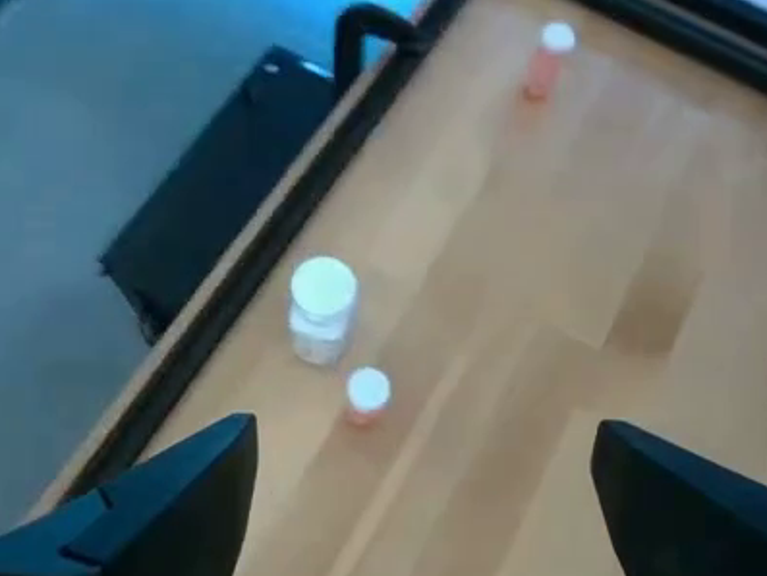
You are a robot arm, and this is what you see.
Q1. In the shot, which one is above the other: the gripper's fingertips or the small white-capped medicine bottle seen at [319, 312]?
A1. The small white-capped medicine bottle seen at [319, 312]

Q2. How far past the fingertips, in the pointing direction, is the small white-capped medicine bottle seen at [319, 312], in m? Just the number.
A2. 0.259

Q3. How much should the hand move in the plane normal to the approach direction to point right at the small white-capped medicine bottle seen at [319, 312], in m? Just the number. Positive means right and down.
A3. [-0.041, 0.057]

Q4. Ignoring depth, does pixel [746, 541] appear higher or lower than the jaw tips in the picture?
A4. Lower

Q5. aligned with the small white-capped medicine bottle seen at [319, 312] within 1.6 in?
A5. No

